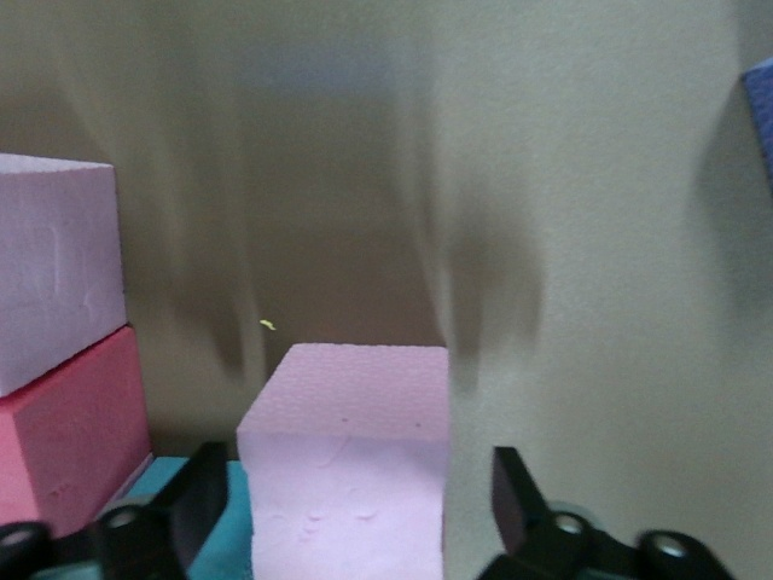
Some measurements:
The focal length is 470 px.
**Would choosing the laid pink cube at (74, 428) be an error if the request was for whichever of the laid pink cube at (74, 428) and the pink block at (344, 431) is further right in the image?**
Yes.

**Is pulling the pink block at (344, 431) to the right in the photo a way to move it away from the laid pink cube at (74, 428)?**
Yes.

